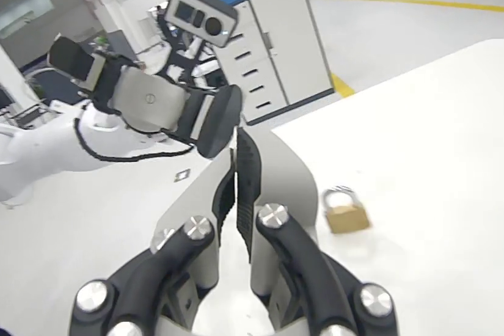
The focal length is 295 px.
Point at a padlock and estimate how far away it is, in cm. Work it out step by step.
Location: (347, 211)
Edge pixels: (325, 216), (362, 203)
Span in pixels = sqrt((362 - 325)**2 + (216 - 203)**2) = 39 px
Real span ~ 4.1 cm
Depth = focal length * real span / span in pixels = 295 * 4.1 / 39 = 31.0 cm
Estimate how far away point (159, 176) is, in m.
2.445
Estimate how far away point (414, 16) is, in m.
2.888
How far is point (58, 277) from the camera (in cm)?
186.7
